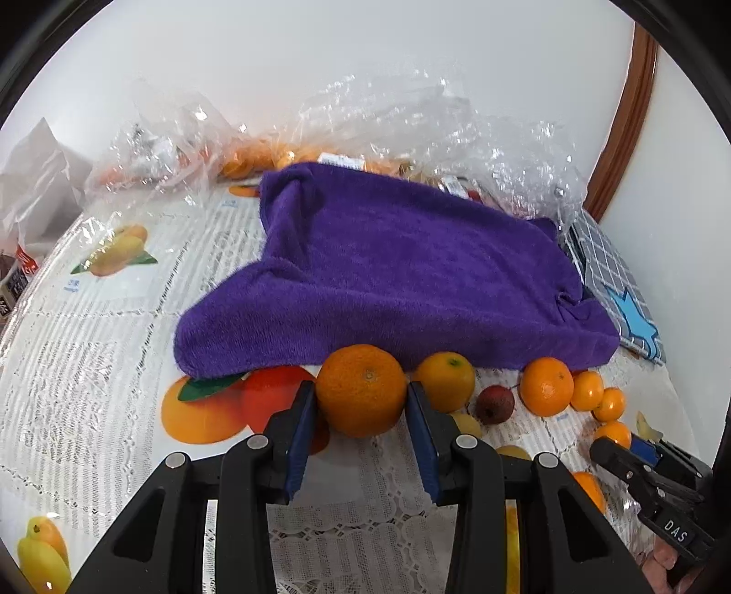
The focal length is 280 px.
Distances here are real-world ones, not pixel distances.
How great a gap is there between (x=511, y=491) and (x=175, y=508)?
90mm

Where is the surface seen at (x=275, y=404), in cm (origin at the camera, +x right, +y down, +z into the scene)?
(-4.1, 4.2, 12.6)

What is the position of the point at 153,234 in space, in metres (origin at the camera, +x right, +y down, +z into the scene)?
(-0.179, -0.071, 0.186)

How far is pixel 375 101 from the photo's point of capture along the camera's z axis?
30.7 cm

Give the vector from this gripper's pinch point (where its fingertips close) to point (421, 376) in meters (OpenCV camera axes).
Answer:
(0.029, -0.006, 0.001)

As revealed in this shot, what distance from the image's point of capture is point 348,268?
204 mm

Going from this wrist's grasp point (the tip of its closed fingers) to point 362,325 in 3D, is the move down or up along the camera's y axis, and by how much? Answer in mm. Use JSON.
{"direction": "up", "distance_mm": 30}

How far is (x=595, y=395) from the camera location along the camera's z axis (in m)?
0.15

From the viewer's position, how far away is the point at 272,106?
30.8 cm

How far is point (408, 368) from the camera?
0.16 metres

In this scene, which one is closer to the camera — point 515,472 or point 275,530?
point 515,472

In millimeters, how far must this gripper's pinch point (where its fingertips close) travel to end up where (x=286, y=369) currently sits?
41

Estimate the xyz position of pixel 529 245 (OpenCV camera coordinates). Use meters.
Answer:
(0.228, -0.096, 0.323)

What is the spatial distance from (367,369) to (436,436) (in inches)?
1.61

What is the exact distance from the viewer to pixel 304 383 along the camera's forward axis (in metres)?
0.11

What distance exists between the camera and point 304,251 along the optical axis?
197mm

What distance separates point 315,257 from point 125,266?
15.3 cm

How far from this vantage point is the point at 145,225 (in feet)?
0.62

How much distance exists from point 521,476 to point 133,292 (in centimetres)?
22.6

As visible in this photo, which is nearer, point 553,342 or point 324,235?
point 553,342

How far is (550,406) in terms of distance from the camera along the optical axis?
14.3cm

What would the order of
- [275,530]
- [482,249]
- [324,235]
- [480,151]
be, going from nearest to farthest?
[275,530] → [324,235] → [482,249] → [480,151]

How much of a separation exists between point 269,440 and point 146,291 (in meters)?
0.15

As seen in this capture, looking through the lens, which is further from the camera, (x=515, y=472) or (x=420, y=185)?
(x=420, y=185)

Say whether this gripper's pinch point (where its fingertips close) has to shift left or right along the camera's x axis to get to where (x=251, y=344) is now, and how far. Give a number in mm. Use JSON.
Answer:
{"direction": "left", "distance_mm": 53}

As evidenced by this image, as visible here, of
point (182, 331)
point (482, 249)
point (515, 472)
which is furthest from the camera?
point (482, 249)

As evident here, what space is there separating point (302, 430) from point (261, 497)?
2.9 cm
